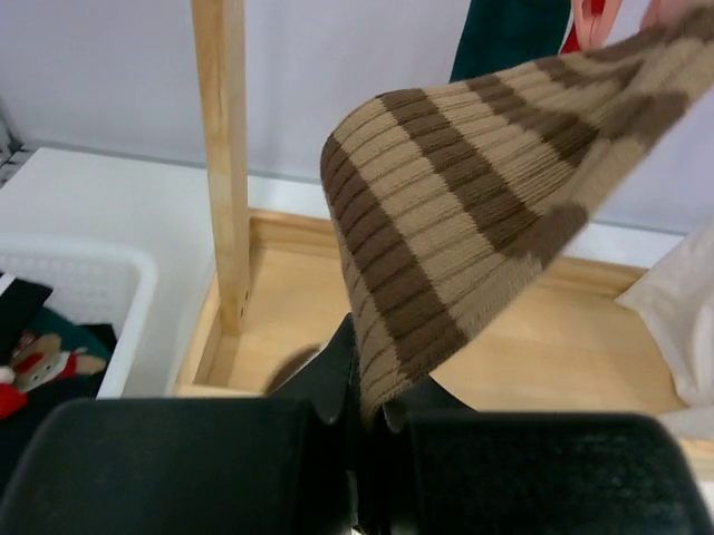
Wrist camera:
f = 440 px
The distance from the camera to pixel (616, 213) is 704 millimetres.
From where the picture was taken, pixel (86, 320) is about 378 millimetres away.
Depth-wise, of pixel (113, 276) and pixel (441, 17), the nearer is pixel (113, 276).
In this image, the depth of pixel (378, 41) is roughly 512 millimetres.
Relative to the camera, pixel (675, 314) sits at a depth of 492 millimetres.
Pixel (86, 320) and pixel (616, 213) are 744 millimetres apart.
Looking through the camera, pixel (412, 28) is about 502 millimetres away.
